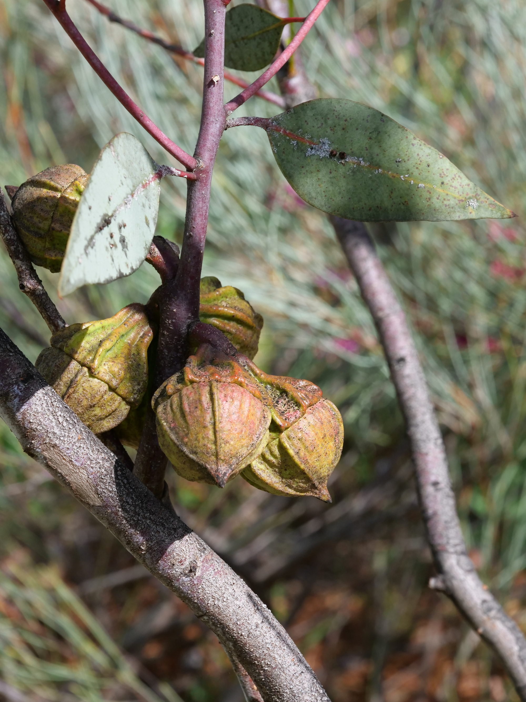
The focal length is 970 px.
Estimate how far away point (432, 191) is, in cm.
24.8
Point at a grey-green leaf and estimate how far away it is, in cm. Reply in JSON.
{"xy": [372, 168], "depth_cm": 25.4}
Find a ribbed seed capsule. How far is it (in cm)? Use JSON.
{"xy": [101, 366], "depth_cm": 26.3}
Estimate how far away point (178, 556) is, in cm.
25.0
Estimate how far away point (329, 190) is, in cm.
25.7
